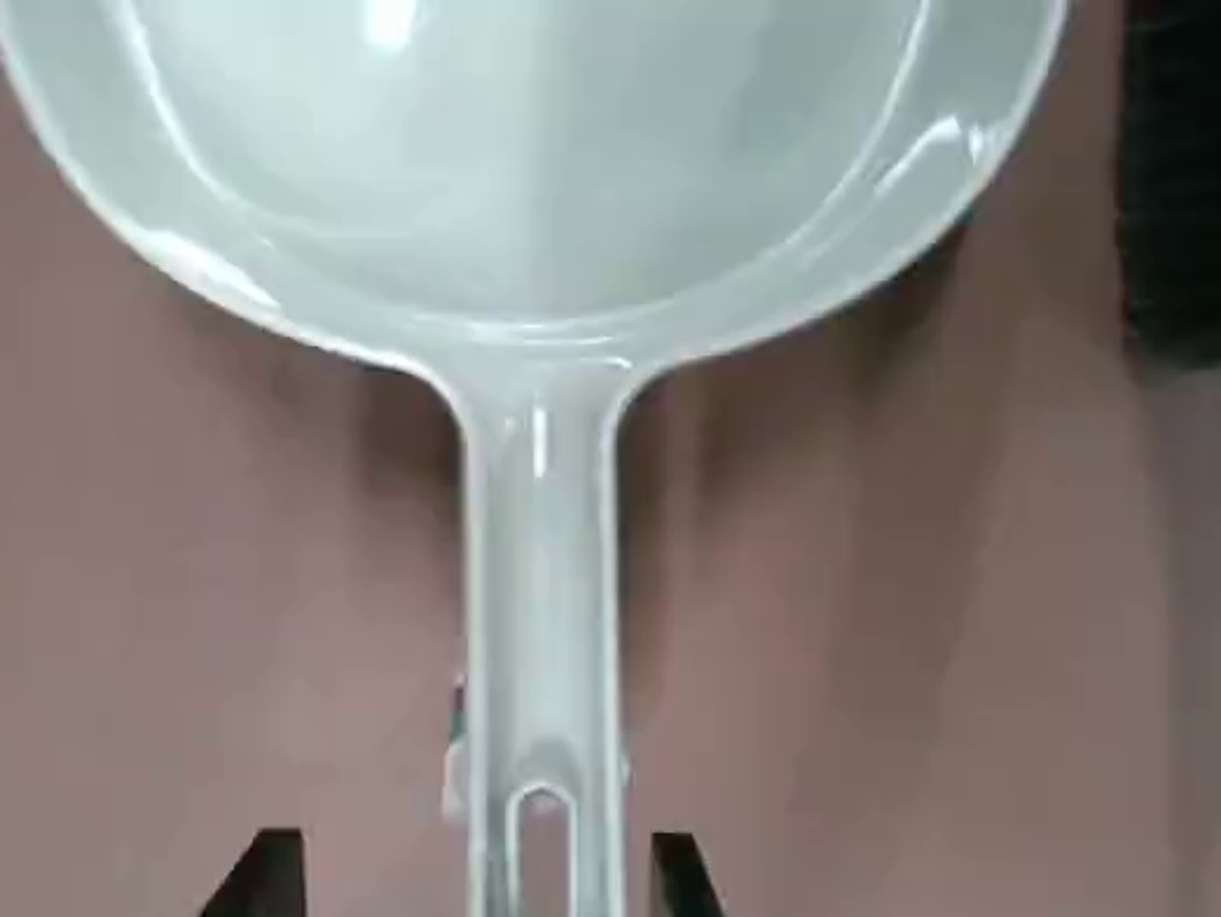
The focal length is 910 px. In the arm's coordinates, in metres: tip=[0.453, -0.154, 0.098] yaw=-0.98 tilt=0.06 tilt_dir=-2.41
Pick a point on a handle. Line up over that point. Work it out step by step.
Handle: pixel (541, 702)
Spot straight below the gripper: (481, 858)
Offset right in the image ≈ 0.010 m
Offset up in the image ≈ 0.024 m
Image right, in the arm's axes = (cos(yaw), sin(yaw)) = (cos(-0.98), sin(-0.98)) = (0.557, -0.830)
Image up, in the arm's axes = (-sin(yaw), cos(yaw)) = (0.830, 0.557)
Move = offset right × image right + offset up × image up = 0.010 × (0.557, -0.830) + 0.024 × (0.830, 0.557) = (0.025, 0.005) m
New position = tip + move = (0.453, -0.154) + (0.025, 0.005) = (0.478, -0.149) m
Distance to move = √(0.025² + 0.005²) = 0.025 m
Lined up to begin with (within 0.02 m)? 0.025 ≥ 0.02, so no
